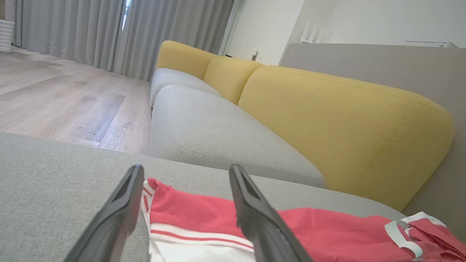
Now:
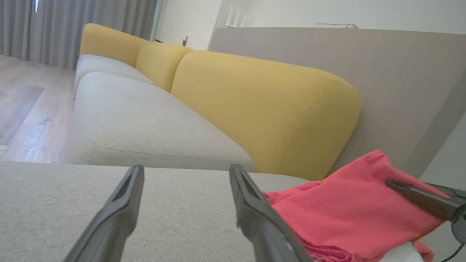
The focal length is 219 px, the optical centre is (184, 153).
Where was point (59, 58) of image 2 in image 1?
[137, 70]
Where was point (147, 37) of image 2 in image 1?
[216, 51]
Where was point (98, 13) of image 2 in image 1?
[174, 30]
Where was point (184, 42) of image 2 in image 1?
[253, 57]
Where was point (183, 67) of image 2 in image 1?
[253, 81]
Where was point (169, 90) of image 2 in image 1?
[237, 104]
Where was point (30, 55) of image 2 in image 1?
[114, 67]
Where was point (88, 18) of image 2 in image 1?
[165, 35]
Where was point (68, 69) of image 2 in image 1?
[144, 80]
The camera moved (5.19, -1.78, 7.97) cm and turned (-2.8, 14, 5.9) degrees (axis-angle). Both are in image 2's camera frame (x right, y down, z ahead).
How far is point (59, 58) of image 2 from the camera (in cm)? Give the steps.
Same point in image 1: (137, 70)
Lens distortion: small
Corrected for the turn = (137, 70) rotated by (2.8, -14, -5.9) degrees = (65, 58)
Disparity in x = 65 - 59 = 6 px, too small to triangulate
Depth ~ 299.2 cm
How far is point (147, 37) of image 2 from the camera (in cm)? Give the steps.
Same point in image 1: (216, 51)
Lens distortion: small
Corrected for the turn = (216, 51) rotated by (2.8, -14, -5.9) degrees = (151, 38)
Disparity in x = 151 - 147 = 4 px, too small to triangulate
Depth ~ 329.9 cm
